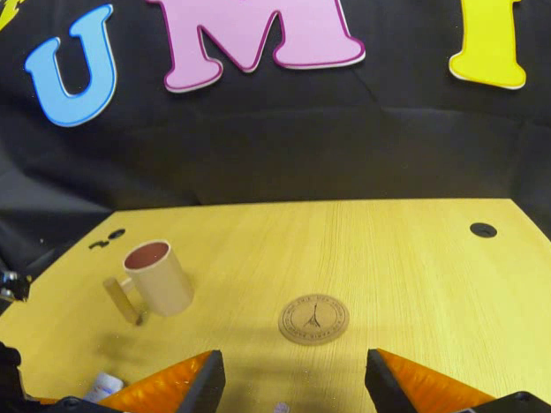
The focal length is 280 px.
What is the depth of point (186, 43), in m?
0.380
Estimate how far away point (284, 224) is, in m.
0.557
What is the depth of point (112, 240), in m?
0.615
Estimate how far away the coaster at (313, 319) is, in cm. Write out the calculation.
Actual size ≈ 8.7 cm
Edges: (278, 319), (348, 319)
Apparent size = 348 − 278 = 70 px
Depth = focal length × actual size ÷ apparent size = 280 × 8.7 ÷ 70 = 34.8 cm
